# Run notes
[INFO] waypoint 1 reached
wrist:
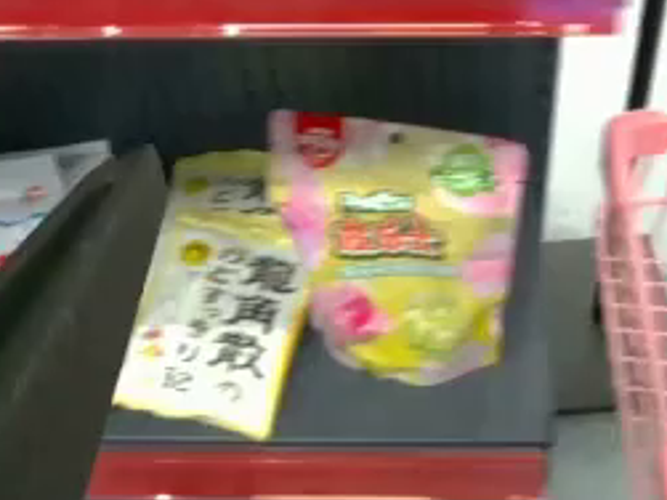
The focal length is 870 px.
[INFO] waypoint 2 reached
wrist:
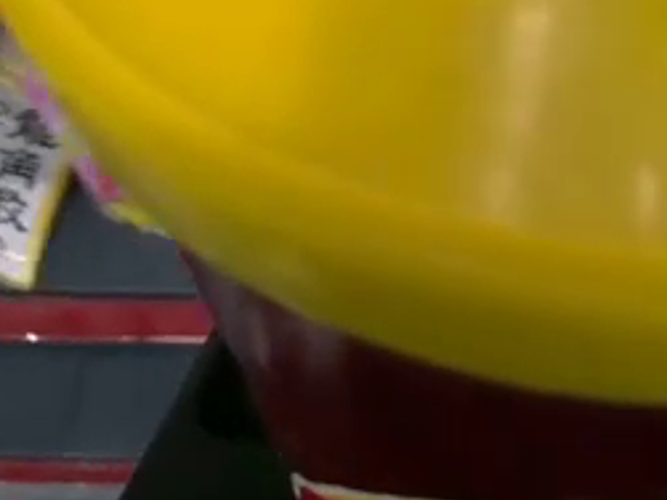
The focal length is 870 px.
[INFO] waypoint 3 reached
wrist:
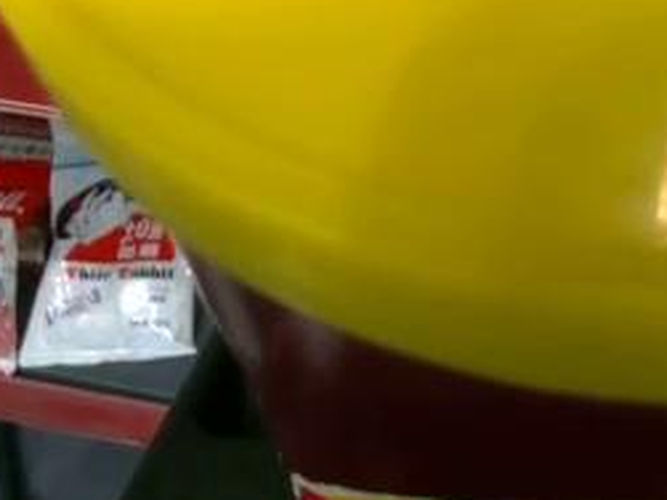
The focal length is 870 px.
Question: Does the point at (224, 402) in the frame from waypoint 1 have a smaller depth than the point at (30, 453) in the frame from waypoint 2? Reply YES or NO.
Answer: YES.

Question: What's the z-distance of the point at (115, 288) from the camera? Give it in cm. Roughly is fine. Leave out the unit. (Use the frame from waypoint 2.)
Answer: 71

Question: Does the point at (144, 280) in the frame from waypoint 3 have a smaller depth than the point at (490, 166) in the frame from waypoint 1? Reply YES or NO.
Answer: NO.

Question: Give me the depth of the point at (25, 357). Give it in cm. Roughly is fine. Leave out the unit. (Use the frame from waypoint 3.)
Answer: 70

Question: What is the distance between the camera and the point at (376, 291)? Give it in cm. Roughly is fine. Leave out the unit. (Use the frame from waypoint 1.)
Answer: 61

